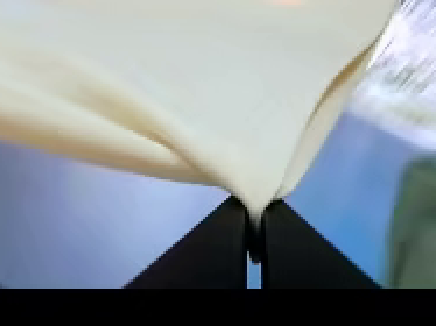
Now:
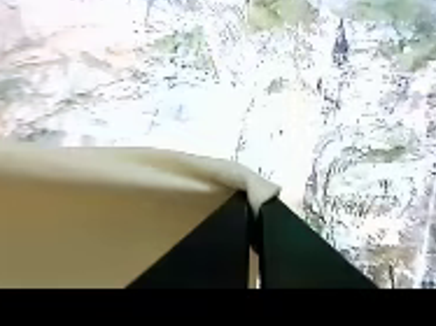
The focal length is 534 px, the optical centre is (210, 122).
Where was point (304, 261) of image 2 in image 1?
on the gripper
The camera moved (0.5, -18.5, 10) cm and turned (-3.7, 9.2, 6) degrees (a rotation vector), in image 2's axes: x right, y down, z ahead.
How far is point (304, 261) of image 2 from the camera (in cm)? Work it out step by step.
Match in image 1: it moves with the camera, so can't triangulate
Depth by eye ≈ 11.5 cm
